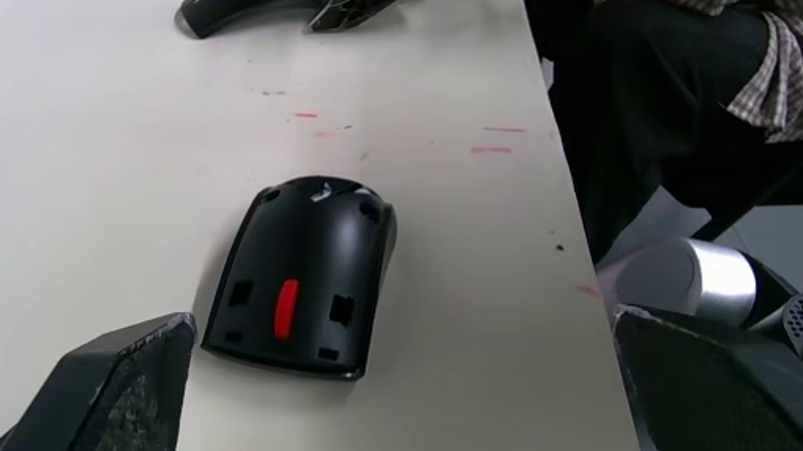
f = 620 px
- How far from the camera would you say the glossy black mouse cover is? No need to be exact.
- 212mm
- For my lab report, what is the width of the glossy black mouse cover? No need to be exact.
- 58mm
